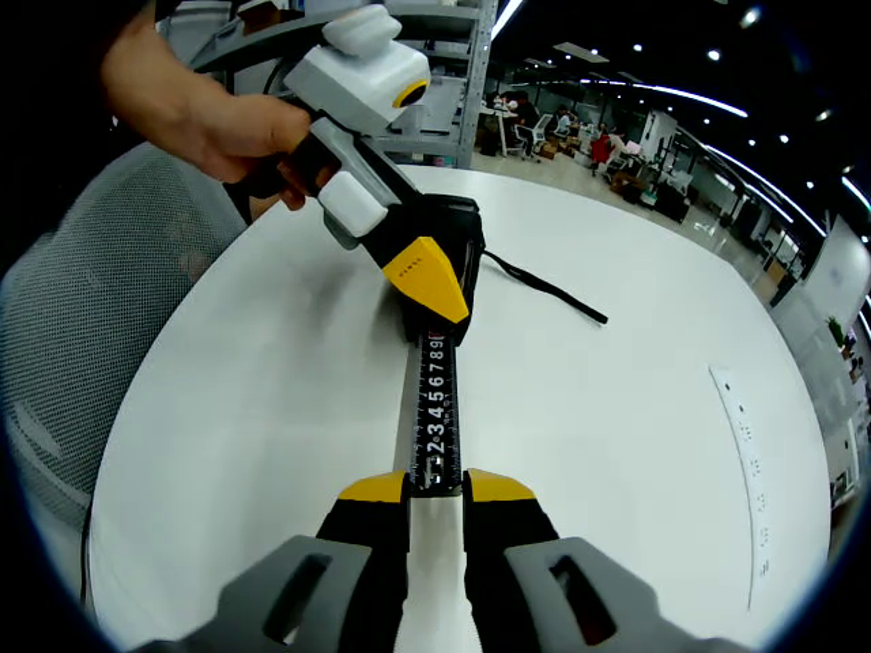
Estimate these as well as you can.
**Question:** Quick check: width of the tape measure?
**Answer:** 2.0 cm.

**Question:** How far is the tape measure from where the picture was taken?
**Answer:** 11.6 cm.

